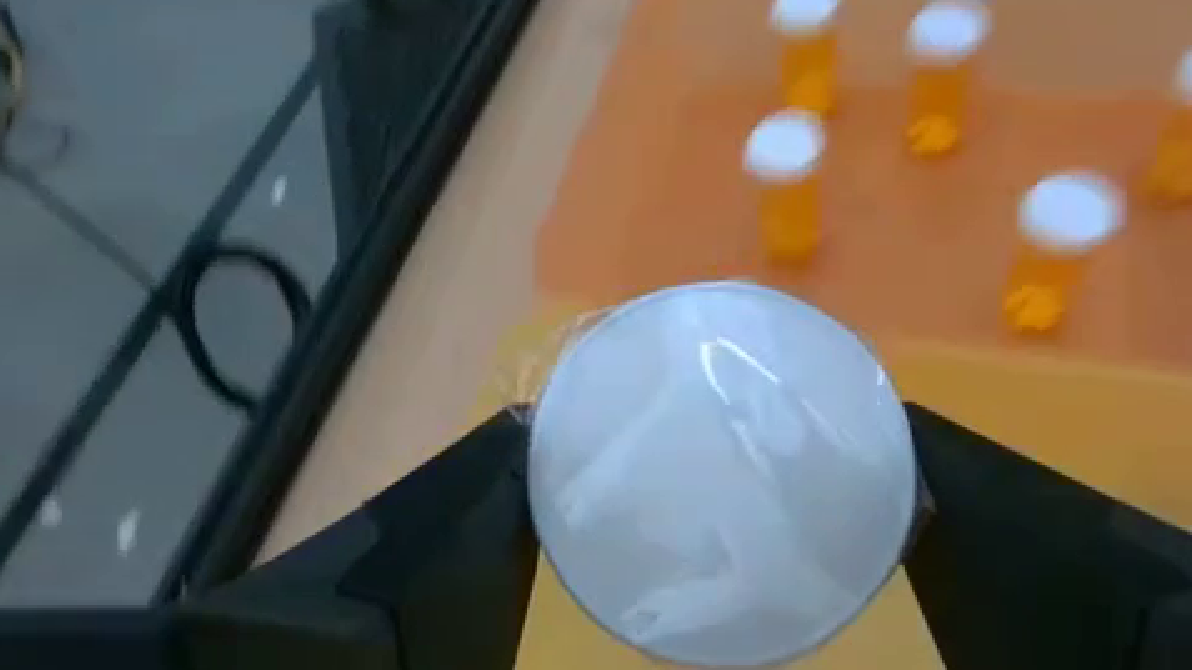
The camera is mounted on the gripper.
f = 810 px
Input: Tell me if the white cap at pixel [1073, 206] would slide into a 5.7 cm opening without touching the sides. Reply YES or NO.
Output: YES
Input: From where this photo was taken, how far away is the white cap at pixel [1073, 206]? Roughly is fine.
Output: around 25 cm
